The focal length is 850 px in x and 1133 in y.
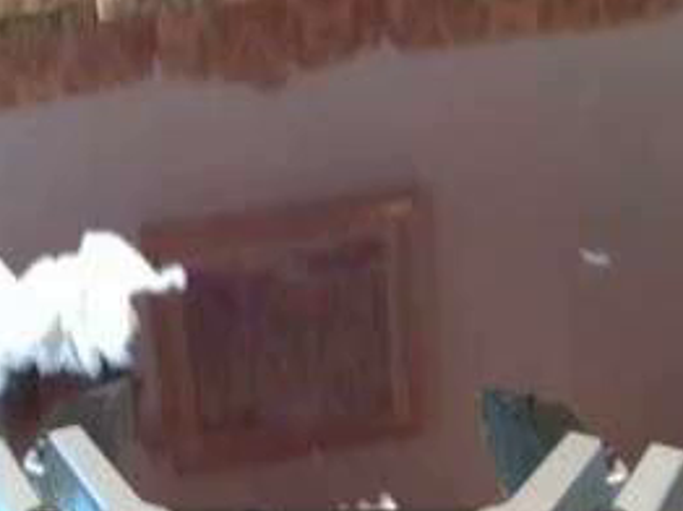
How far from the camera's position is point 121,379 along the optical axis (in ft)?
1.427

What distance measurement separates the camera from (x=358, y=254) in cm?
51.1

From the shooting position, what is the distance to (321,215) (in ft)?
1.792

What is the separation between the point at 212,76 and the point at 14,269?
0.842 ft

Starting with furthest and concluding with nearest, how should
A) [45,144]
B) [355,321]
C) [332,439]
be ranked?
[45,144] > [355,321] > [332,439]

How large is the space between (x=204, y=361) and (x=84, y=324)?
6.4cm

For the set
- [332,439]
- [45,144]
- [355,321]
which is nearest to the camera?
[332,439]

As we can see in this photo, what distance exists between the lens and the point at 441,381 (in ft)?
1.402

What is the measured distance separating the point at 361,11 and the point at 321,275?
0.369 m

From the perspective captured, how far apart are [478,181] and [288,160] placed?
0.131 m

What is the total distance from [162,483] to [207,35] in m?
0.470

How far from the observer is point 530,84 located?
2.212 feet

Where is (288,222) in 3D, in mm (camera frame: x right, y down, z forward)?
(-35, -17, 541)

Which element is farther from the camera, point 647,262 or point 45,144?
point 45,144

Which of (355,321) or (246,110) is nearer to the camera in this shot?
(355,321)

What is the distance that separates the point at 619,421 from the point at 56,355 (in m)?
0.275

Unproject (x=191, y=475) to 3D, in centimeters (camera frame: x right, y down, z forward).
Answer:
(-6.9, 7.4, 38.6)

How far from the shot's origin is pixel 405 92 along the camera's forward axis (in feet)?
2.217

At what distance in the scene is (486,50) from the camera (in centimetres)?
72.7

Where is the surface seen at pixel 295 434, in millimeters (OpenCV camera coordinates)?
(-23, 61, 403)

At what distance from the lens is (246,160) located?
1.975 feet

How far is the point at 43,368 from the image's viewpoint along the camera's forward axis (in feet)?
1.429

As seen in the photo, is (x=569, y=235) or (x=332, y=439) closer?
(x=332, y=439)
